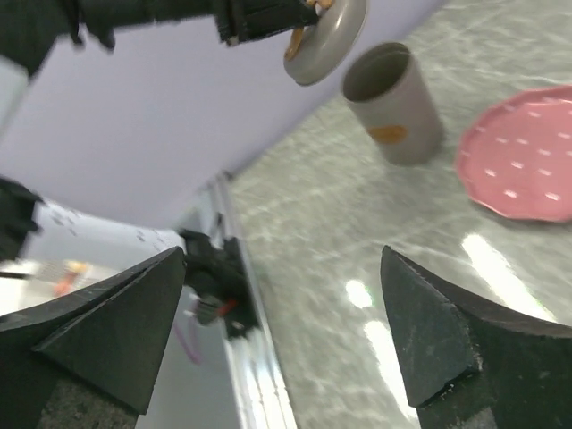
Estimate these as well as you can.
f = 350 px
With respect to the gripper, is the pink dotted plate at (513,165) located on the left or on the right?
right
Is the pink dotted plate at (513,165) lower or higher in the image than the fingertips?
In the image, the pink dotted plate at (513,165) appears higher than the fingertips.
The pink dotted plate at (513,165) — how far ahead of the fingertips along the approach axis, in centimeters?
It's 26.0 cm.
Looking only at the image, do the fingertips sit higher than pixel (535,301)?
Yes.
